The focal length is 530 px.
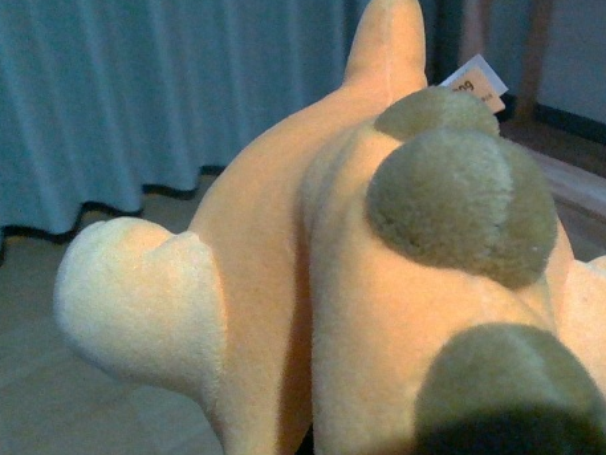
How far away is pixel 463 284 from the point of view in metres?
0.06

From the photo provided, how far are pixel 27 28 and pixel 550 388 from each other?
1.09 meters

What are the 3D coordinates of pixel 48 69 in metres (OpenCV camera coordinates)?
(-0.468, -0.292, 1.007)

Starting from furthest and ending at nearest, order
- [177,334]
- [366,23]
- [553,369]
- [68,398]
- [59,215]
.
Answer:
[59,215] → [68,398] → [366,23] → [177,334] → [553,369]

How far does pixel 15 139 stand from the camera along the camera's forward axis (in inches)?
39.42

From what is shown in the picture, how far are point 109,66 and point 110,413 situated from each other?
634mm

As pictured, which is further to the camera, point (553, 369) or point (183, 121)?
point (183, 121)

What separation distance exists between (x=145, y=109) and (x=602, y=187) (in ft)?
3.19

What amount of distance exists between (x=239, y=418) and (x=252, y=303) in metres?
0.03

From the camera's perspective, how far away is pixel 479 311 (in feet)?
0.20

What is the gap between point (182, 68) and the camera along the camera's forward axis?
1063 millimetres

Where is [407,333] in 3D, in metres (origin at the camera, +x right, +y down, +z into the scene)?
(0.012, 0.012, 0.061)

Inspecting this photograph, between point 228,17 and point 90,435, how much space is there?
781 mm

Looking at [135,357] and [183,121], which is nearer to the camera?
[135,357]

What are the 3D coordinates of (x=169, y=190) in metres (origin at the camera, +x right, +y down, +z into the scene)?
(-0.300, -0.085, 1.224)

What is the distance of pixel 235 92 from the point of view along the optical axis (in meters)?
1.14

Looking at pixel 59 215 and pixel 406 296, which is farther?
pixel 59 215

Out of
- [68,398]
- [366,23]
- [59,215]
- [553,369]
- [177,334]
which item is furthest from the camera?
[59,215]

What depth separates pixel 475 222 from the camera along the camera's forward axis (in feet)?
0.20

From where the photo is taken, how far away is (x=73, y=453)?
712mm

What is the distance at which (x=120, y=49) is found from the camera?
1.05 metres

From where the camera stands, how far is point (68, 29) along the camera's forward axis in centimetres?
98.2
